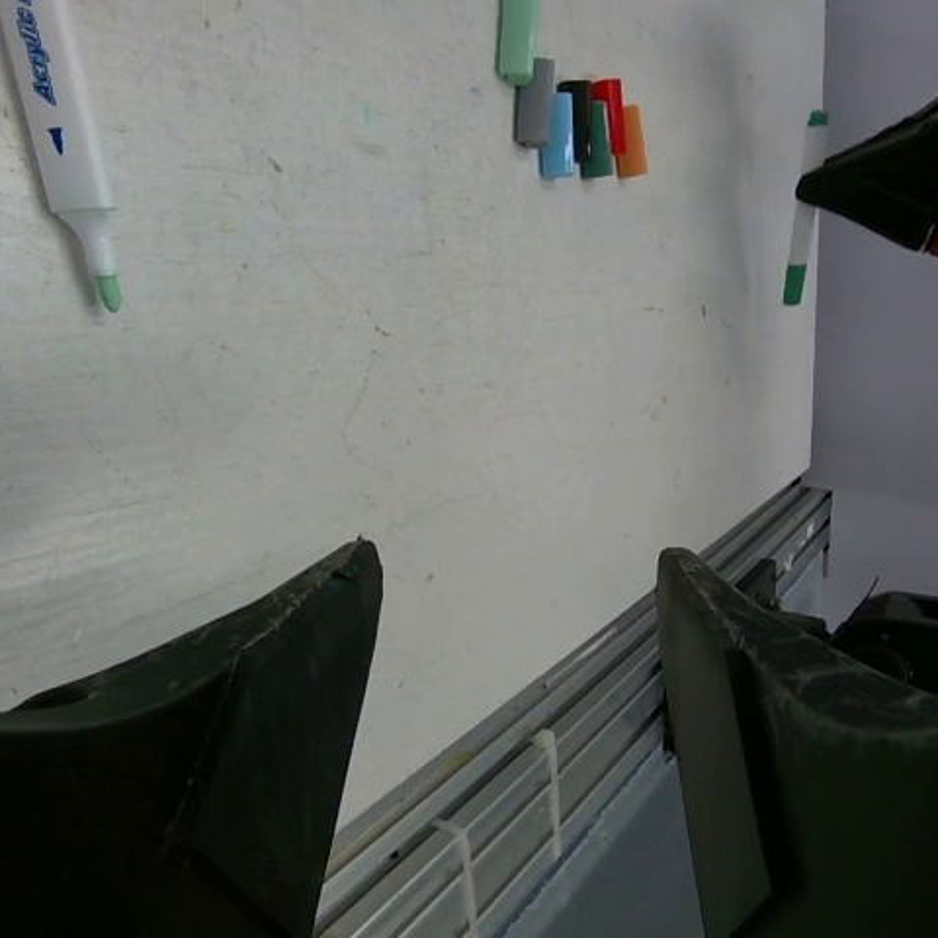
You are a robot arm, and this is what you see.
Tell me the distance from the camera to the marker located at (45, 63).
It's roughly 5.7 inches from the lens.
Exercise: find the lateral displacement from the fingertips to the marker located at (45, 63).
It comes to 3.6 inches left.
